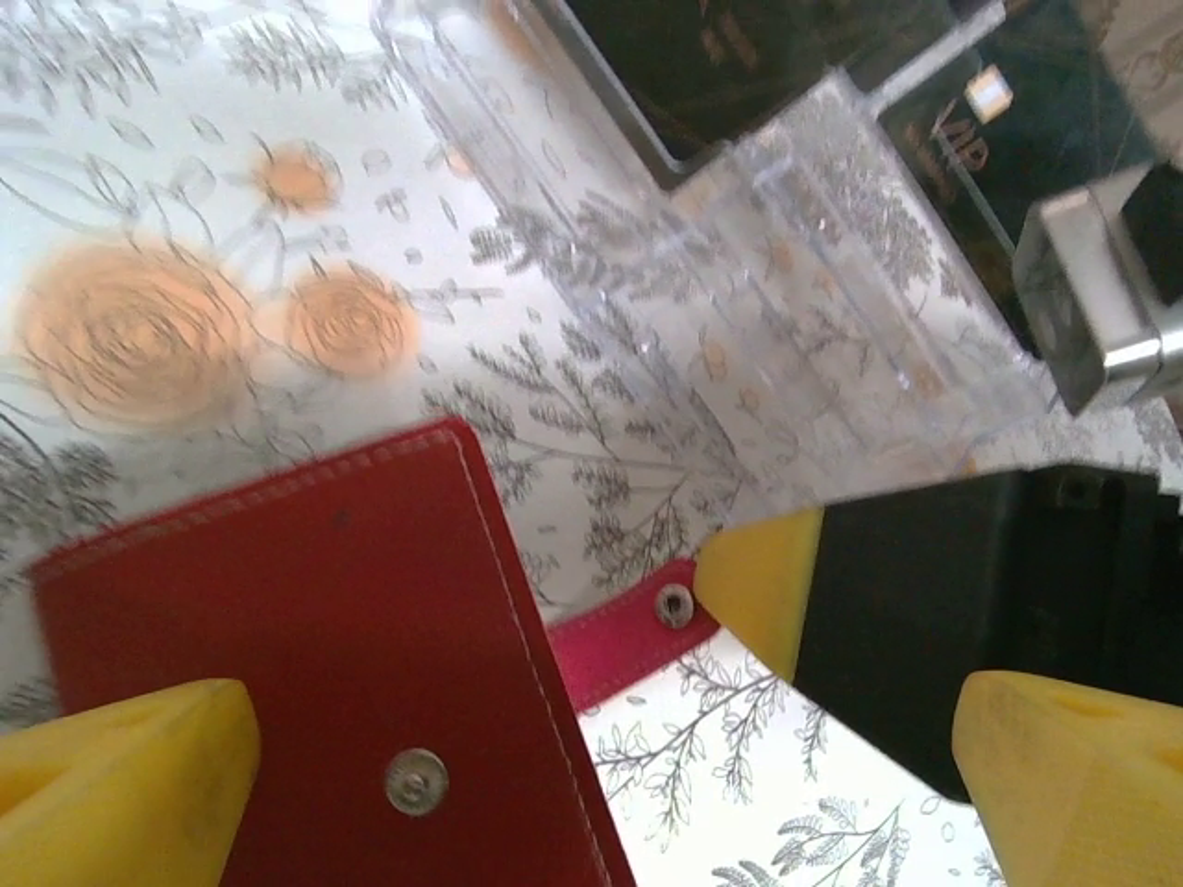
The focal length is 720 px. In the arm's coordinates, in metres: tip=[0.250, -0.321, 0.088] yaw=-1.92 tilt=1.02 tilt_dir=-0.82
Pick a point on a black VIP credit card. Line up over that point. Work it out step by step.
Black VIP credit card: pixel (1024, 119)
Where the gripper would land: (543, 714)
Error right in the image ~ 0.121 m
Error up in the image ~ 0.153 m
Image right, in the arm's axes = (cos(yaw), sin(yaw)) = (cos(-1.92), sin(-1.92)) = (-0.342, -0.940)
Image up, in the arm's axes = (-sin(yaw), cos(yaw)) = (0.940, -0.342)
Move = error right * image right + error up * image up = 0.121 * (-0.342, -0.940) + 0.153 * (0.940, -0.342) = (0.102, -0.166) m
New position = tip + move = (0.250, -0.321) + (0.102, -0.166) = (0.352, -0.487) m
Length of the move = sqrt(0.102**2 + (-0.166)**2) = 0.195 m
Already lined up (within 0.02 m)? 0.195 >= 0.02, so no
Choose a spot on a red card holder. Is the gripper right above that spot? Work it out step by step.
Red card holder: pixel (355, 586)
Where the gripper would land: (543, 714)
Error right in the image ~ -0.027 m
Error up in the image ~ 0.019 m
Image right, in the arm's axes = (cos(yaw), sin(yaw)) = (cos(-1.92), sin(-1.92)) = (-0.342, -0.940)
Image up, in the arm's axes = (-sin(yaw), cos(yaw)) = (0.940, -0.342)
Move = error right * image right + error up * image up = -0.027 * (-0.342, -0.940) + 0.019 * (0.940, -0.342) = (0.027, 0.019) m
New position = tip + move = (0.250, -0.321) + (0.027, 0.019) = (0.277, -0.302) m
Length of the move = sqrt(0.027**2 + 0.019**2) = 0.033 m
Lined up (within 0.02 m)? 0.033 >= 0.02, so no
